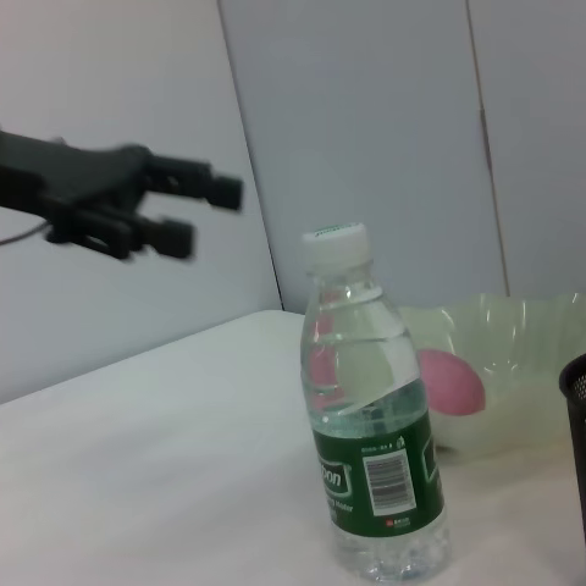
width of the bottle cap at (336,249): 0.030 meters
